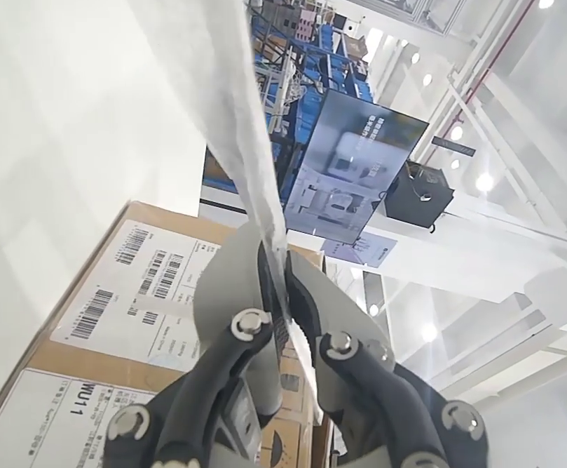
Operator: what's the real distance pixel (500, 264) to the box located at (105, 325)
(A) 4.8 m
(B) 10.6 m
Robot: (A) 4.8 m
Operator: Depth difference? pixel (500, 264) vs. pixel (305, 405).
(A) 15.4 m
(B) 3.9 m
(C) 7.7 m
Robot: (B) 3.9 m
Operator: How far is pixel (457, 233) located from pixel (305, 405)?
(A) 2.1 m
(B) 4.4 m
Robot: (B) 4.4 m
Operator: From the camera's viewpoint, is the box located at (105, 325) closer in than pixel (530, 403)?
(A) Yes
(B) No
Robot: (A) Yes
Operator: How much further away from here is pixel (465, 116) than pixel (392, 142)?
(A) 2.5 m
(B) 0.6 m
(C) 1.3 m
(D) 4.9 m
Robot: (A) 2.5 m
Operator: Pixel (457, 233) is less than 3 m from camera, true?
(A) Yes
(B) No
Robot: (B) No
